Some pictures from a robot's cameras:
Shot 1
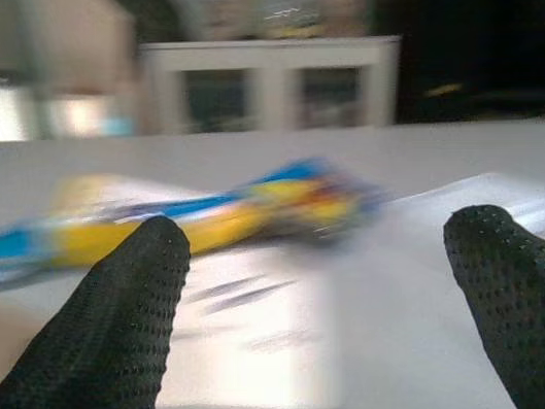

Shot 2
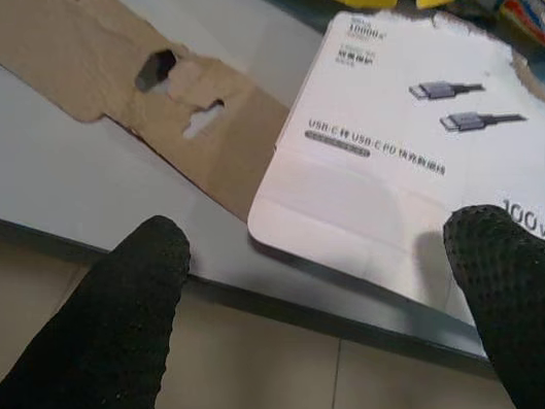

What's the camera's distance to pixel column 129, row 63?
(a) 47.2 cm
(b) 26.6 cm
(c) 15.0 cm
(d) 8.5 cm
c
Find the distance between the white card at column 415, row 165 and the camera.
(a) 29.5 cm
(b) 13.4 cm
b
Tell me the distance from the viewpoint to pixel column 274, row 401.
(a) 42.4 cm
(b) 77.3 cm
b
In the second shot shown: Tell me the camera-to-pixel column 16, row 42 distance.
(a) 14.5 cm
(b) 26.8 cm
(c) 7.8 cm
a
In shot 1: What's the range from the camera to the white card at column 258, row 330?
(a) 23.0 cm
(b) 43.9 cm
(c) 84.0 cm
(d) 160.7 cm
a
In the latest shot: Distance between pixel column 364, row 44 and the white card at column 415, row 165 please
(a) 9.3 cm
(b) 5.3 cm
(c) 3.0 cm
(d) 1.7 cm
b
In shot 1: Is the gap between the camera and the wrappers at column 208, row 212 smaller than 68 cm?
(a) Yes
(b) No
a
